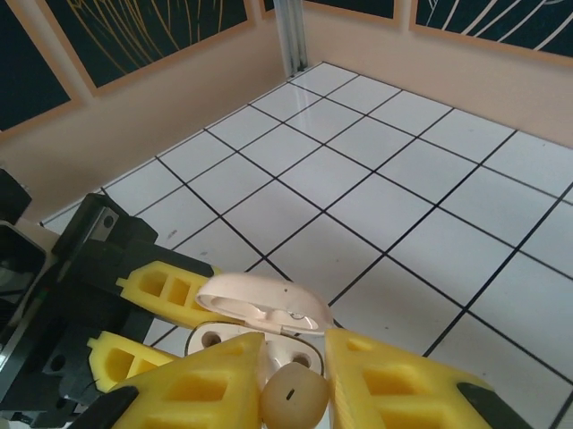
- Is the spot at pixel (534, 298) further back in the scene than the open case @ (260, 307)?
- Yes.
- Tell me the distance from the viewpoint to the spot at pixel (149, 267).
- 151 mm.
- How far away does the spot at pixel (318, 65) sit from the point where this was shot?
- 736 mm.
- The spot at pixel (376, 39) is how far from the camera?
- 612 mm.
- Not the pixel distance, the real one: how far is the open case @ (260, 307) from the spot at pixel (435, 287)?
- 292 mm.
- Distance of the spot at pixel (435, 287) from the lens?
- 369 mm.
- Is the spot at pixel (126, 349) nearer the camera than the spot at pixel (503, 79), or is it the reverse?
- The spot at pixel (126, 349).
